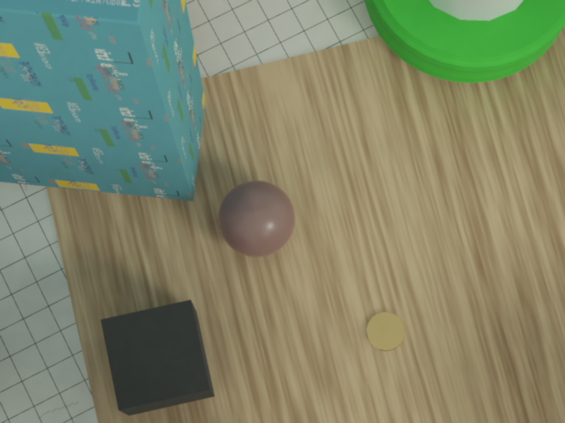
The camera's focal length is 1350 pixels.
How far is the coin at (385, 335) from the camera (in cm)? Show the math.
Actual size ≈ 2.0 cm
Opposite edges: (385, 311), (385, 350)
Apparent size = 350 - 311 = 39 px
Distance = focal length · actual size / apparent size = 1350 · 2.0 / 39 = 69.2 cm
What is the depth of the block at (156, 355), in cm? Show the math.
Actual size ≈ 5.0 cm
Opposite edges: (146, 309), (167, 406)
Apparent size = √((167 - 146)² + (406 - 309)²) = 99 px
Distance = focal length · actual size / apparent size = 1350 · 5.0 / 99 = 68.2 cm
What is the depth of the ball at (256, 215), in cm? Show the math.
Actual size ≈ 3.9 cm
Opposite edges: (256, 180), (256, 256)
Apparent size = 256 - 180 = 76 px
Distance = focal length · actual size / apparent size = 1350 · 3.9 / 76 = 69.3 cm
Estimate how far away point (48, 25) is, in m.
0.460
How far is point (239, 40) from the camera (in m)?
0.739
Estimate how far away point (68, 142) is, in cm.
61.9
